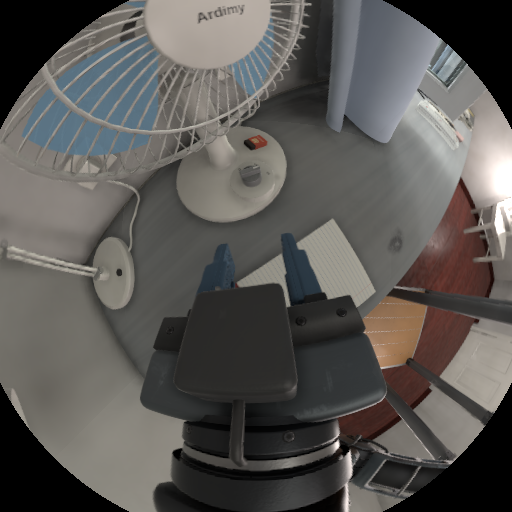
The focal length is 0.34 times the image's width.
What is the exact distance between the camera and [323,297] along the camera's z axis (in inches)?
3.21

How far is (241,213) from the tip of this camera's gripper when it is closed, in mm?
127

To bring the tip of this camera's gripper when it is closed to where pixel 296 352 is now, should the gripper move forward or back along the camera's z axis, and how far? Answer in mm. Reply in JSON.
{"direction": "back", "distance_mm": 105}

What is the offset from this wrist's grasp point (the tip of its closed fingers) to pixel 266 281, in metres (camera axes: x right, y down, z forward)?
(0.016, 0.044, 0.106)

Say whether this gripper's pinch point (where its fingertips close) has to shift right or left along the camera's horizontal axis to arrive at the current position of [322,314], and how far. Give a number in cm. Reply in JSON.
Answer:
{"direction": "right", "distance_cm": 2.7}

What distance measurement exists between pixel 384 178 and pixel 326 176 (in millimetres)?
136

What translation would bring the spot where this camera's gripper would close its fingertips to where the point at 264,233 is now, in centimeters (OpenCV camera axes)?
(1.3, -3.2, 11.8)

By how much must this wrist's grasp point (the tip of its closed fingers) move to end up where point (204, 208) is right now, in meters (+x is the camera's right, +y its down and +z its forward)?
(-0.086, -0.075, 0.112)

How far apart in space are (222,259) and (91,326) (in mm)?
419

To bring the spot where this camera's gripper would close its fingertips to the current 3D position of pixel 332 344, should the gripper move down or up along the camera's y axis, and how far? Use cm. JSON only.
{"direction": "down", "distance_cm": 3.7}

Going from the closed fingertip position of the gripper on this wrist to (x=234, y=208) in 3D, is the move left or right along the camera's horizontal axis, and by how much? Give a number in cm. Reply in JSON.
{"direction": "left", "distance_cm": 3.5}

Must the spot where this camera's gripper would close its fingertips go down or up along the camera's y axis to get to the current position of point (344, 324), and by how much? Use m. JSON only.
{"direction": "down", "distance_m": 0.032}

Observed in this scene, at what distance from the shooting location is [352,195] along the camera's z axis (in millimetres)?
264

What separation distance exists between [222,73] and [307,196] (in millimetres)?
283

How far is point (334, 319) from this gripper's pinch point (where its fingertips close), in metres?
0.106

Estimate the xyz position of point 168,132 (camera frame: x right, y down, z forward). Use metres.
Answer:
(-0.055, -0.078, 0.079)

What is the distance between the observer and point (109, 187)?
9.57 inches

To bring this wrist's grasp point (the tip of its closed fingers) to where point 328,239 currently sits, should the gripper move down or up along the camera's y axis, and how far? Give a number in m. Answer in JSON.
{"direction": "up", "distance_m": 0.022}

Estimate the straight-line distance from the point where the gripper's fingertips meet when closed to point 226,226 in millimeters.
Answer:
143

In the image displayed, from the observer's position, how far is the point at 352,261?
0.823 feet
